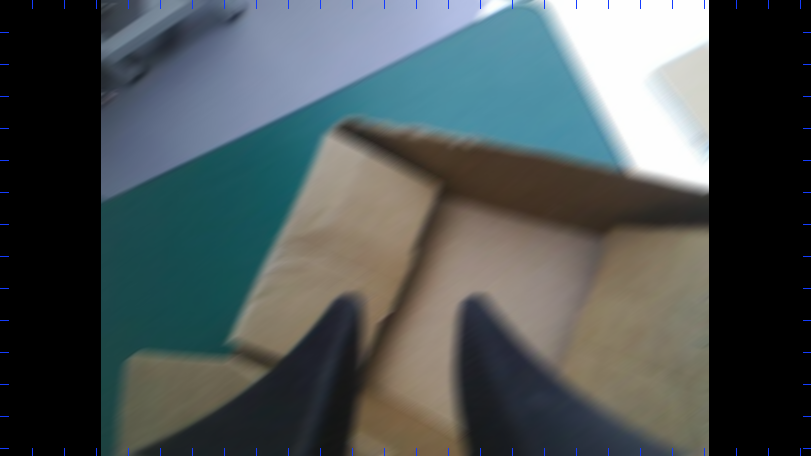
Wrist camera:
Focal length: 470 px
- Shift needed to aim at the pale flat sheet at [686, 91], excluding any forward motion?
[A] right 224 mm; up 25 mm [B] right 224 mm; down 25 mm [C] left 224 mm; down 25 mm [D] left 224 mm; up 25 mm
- A
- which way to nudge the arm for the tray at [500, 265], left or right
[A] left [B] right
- B
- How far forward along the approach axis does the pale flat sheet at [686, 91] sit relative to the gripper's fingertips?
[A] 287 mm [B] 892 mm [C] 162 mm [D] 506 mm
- A
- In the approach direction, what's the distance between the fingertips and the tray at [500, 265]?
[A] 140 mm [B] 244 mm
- B
